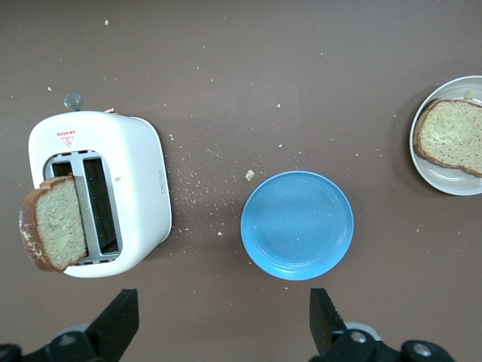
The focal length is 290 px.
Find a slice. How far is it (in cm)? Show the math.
Position in the image: (53, 234)
Edges: (43, 182), (58, 270)
Size in the image = sqrt((58 - 43)^2 + (270 - 182)^2) = 89 px
Actual size: about 10.4 cm
Distance from the camera = focal length * actual size / size in the image = 290 * 10.4 / 89 = 33.9 cm
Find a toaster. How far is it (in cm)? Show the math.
Position in the image: (111, 151)
Edges: (88, 111), (116, 274)
Size in the image = sqrt((116 - 88)^2 + (274 - 111)^2) = 165 px
Actual size: about 21.5 cm
Distance from the camera = focal length * actual size / size in the image = 290 * 21.5 / 165 = 37.8 cm
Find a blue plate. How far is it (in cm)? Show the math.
Position in the image: (297, 219)
Edges: (241, 225), (353, 225)
Size in the image = 353 - 241 = 112 px
Actual size: about 19.7 cm
Distance from the camera = focal length * actual size / size in the image = 290 * 19.7 / 112 = 51.0 cm
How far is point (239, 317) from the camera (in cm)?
56.7
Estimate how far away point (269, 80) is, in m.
0.506
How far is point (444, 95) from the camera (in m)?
0.495
